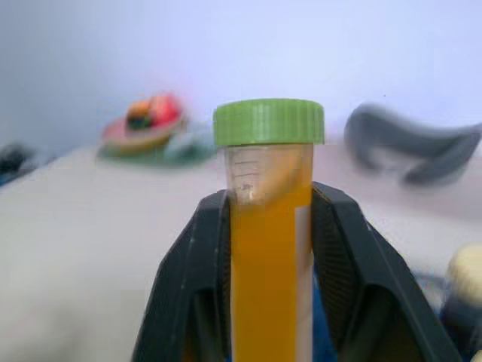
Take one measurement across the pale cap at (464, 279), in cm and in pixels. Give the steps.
Real size ≈ 3.4 cm
Edge pixels: (464, 246), (464, 301)
Size in pixels = 301 − 246 = 55 px
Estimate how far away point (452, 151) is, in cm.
38.1
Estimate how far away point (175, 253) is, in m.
0.067
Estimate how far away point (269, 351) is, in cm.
9.2
